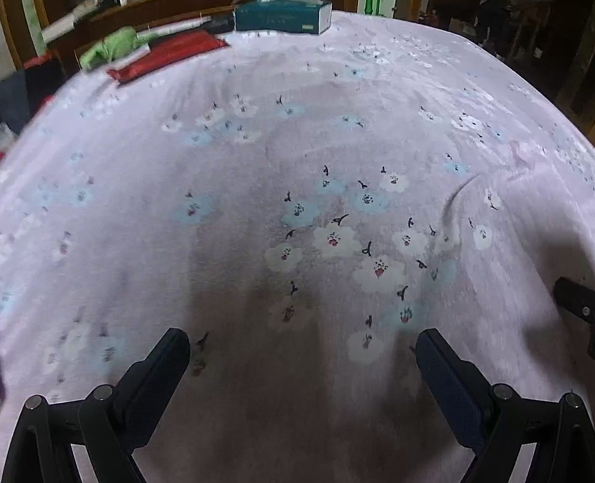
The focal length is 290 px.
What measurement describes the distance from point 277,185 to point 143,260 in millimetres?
91

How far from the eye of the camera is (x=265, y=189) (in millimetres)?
170

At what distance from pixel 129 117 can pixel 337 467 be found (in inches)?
12.56

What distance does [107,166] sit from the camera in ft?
0.62

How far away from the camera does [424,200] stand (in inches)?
6.60

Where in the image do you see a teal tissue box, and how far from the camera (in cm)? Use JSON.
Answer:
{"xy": [282, 16], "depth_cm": 34.9}

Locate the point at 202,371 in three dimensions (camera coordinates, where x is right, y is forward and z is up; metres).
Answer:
(-0.042, 0.112, -0.057)

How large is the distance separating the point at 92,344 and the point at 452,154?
27.6 cm

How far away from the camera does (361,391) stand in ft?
0.35

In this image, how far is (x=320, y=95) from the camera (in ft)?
0.79

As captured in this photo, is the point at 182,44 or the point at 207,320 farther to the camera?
the point at 182,44

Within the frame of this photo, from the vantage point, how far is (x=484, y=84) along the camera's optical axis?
30.9cm

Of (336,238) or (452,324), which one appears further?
(336,238)

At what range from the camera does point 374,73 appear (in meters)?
0.28

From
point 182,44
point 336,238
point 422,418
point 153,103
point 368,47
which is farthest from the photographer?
point 368,47

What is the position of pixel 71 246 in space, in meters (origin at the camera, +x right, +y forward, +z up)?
(-0.152, 0.147, -0.002)

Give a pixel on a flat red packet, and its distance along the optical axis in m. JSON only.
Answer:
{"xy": [165, 53], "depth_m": 0.304}

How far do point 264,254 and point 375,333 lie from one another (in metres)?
0.07

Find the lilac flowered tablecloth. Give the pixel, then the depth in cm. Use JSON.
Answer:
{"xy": [286, 95], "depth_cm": 23.9}

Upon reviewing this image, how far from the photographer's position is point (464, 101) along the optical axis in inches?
10.24
